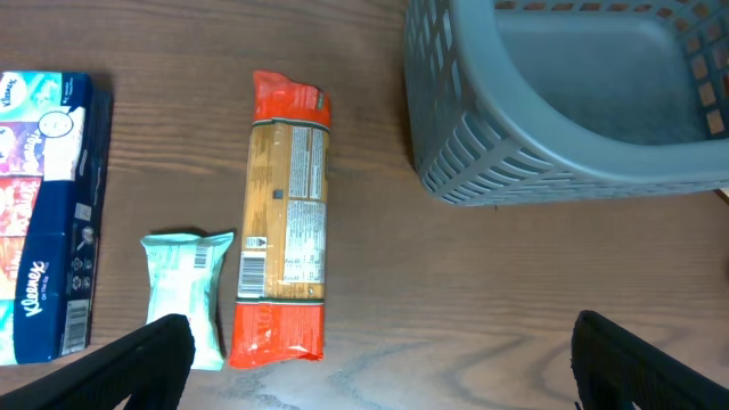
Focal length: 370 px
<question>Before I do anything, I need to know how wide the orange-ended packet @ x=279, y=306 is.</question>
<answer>Around 8.0 cm.</answer>
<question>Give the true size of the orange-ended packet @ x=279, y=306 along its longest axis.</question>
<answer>Around 27.5 cm.</answer>
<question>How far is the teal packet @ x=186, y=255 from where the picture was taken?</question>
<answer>Around 34.6 cm.</answer>
